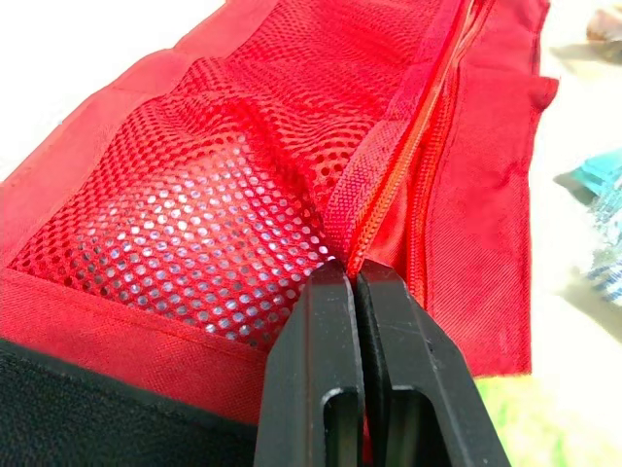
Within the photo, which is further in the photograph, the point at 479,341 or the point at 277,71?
the point at 277,71

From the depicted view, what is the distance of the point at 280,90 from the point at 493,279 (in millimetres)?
99

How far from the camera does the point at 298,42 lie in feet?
0.558

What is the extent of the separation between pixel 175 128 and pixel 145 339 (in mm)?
74

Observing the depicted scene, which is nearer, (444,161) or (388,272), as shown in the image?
(388,272)

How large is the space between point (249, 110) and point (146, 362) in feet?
0.282

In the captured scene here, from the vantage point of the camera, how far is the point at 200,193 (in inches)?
4.46

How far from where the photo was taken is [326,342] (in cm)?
6.2

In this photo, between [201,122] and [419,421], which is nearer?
[419,421]

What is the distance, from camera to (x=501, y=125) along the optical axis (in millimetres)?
163

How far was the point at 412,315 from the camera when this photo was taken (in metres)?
0.068

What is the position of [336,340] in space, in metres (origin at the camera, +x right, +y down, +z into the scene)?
(0.004, 0.017, 0.062)

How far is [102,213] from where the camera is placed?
0.110 meters

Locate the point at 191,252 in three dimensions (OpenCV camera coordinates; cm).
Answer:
(-3.2, 0.5, 10.2)

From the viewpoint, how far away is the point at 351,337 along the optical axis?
0.063m

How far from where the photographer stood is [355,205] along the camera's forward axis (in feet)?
0.309

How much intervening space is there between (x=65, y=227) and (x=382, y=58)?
0.133 meters

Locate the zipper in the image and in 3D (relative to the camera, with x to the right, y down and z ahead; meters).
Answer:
[390, 185], at (0.021, -0.013, 0.101)
